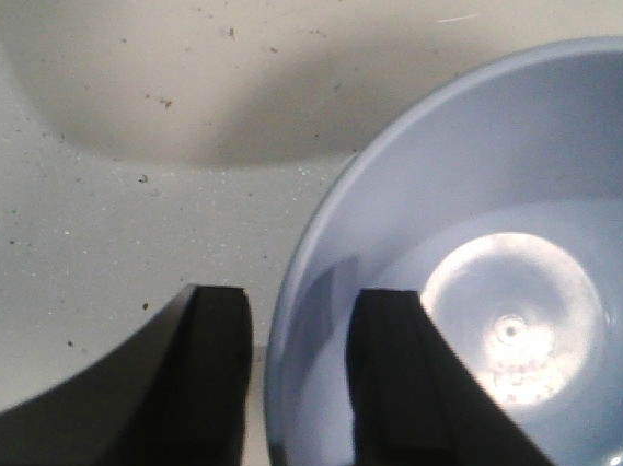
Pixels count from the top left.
Find the depth of the point at <183, 232>.
[a] 343 millimeters [b] 232 millimeters [c] 107 millimeters [d] 157 millimeters
=> d
Range to the point at <130, 120>?
[a] 156 millimeters [b] 684 millimeters [c] 326 millimeters
=> a
what is distance of the point at <203, 312> to the camera
[a] 455 millimeters [b] 216 millimeters [c] 48 millimeters [d] 102 millimeters
=> d
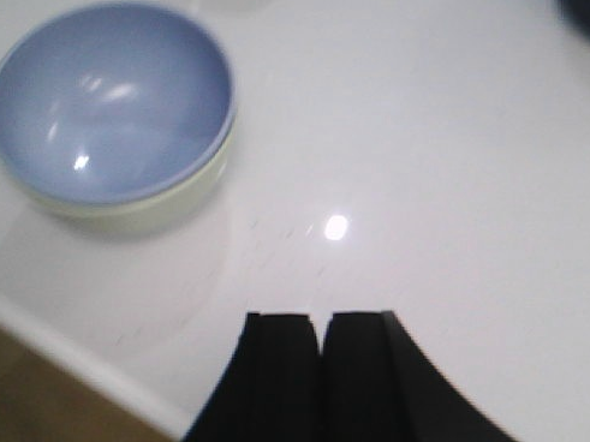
Find the depth of the point at <250, 53>.
[a] 316 millimeters [b] 476 millimeters
=> b
Range to the point at <386, 196>?
[a] 218 millimeters [b] 121 millimeters [c] 393 millimeters
=> c
what is distance of the point at <543, 414> to the camera
[a] 158 millimeters [b] 312 millimeters [c] 80 millimeters
=> b
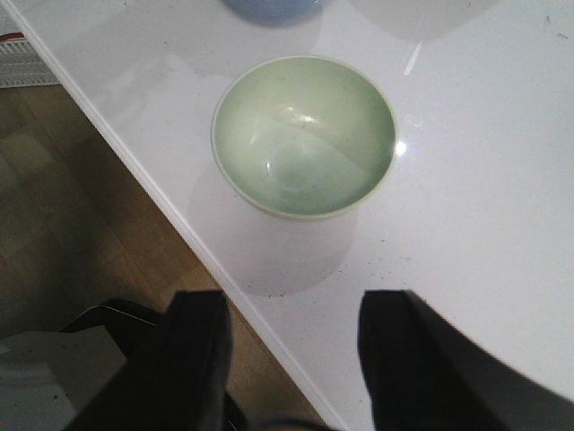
Find the depth of the point at <404, 109>.
[a] 413 millimeters [b] 218 millimeters [c] 61 millimeters [d] 115 millimeters
=> a
Range to the point at <161, 64>?
[a] 421 millimeters [b] 222 millimeters
=> a
what is distance of the point at <482, 356> to the camera
[a] 81 millimeters [b] 125 millimeters [c] 194 millimeters
=> a
